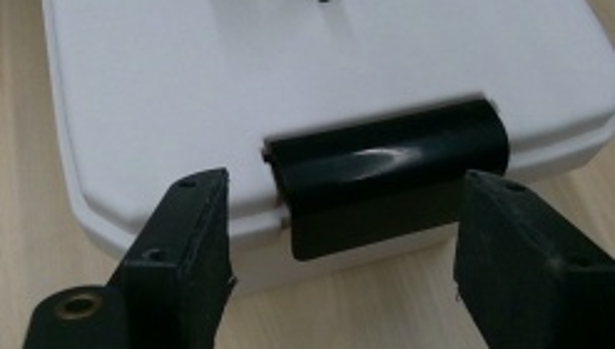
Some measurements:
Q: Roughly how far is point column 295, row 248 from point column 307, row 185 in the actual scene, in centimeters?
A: 2.1
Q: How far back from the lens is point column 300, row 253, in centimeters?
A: 16.0
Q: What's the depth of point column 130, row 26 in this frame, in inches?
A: 6.4
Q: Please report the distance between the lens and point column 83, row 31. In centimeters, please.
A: 16.1
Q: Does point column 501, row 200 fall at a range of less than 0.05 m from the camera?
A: No.
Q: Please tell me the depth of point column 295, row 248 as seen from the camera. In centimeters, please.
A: 15.8
